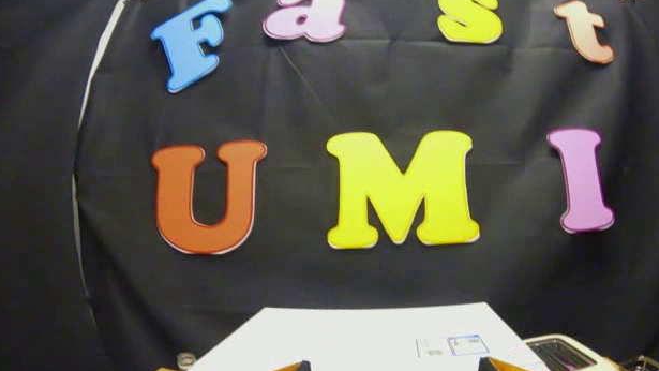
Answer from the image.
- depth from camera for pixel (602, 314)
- 59 centimetres
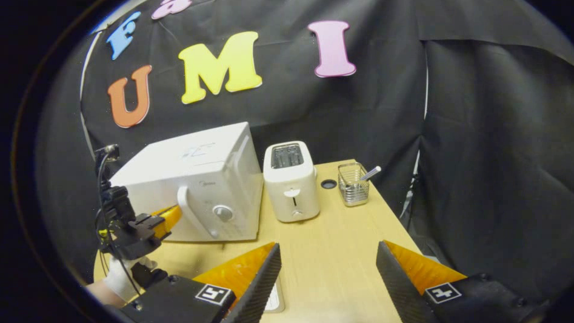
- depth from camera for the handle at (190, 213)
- 36 centimetres
